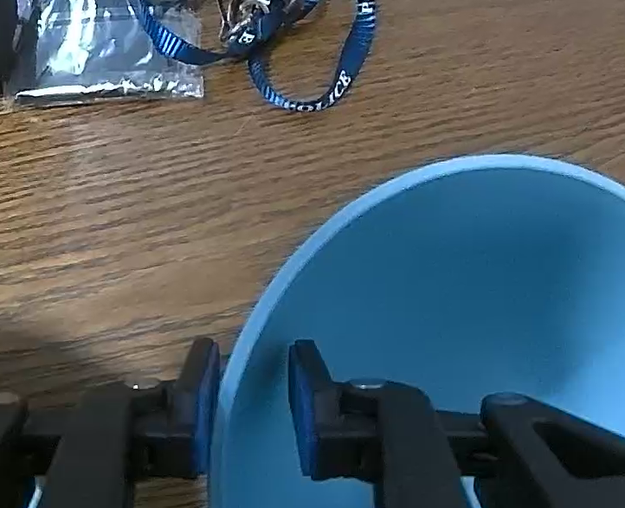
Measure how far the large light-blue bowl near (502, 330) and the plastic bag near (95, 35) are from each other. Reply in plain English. Between the large light-blue bowl near (502, 330) and the plastic bag near (95, 35), the distance is 18.3 cm.
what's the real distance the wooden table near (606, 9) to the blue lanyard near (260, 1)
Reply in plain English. The distance from the wooden table near (606, 9) to the blue lanyard near (260, 1) is 17.6 cm.
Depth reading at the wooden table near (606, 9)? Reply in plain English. The distance between the lens and the wooden table near (606, 9) is 28.2 cm.
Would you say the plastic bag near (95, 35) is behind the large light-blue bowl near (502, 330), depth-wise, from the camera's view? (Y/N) Y
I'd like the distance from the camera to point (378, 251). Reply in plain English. The range from the camera to point (378, 251) is 16.3 cm.
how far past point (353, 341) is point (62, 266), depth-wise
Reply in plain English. Relative to point (353, 341), point (62, 266) is further back by 3.8 cm.
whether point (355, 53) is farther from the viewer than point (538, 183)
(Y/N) Y
